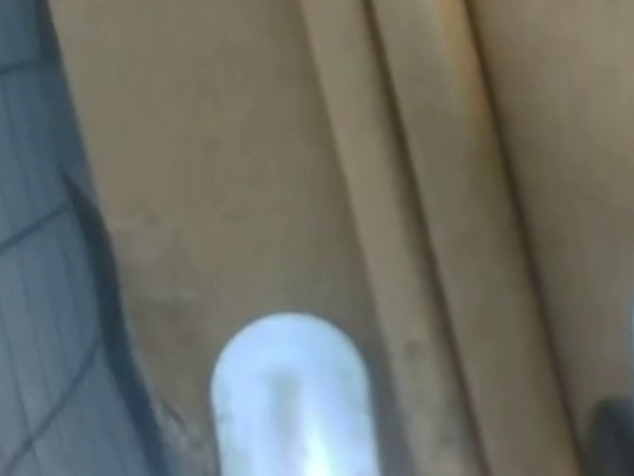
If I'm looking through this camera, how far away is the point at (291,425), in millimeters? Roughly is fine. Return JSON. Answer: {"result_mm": 133}
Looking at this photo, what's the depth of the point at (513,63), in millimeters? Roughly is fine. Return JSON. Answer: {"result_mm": 128}
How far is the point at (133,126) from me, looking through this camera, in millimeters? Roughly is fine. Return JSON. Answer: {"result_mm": 137}
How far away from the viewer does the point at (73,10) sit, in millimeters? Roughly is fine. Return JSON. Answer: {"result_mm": 137}
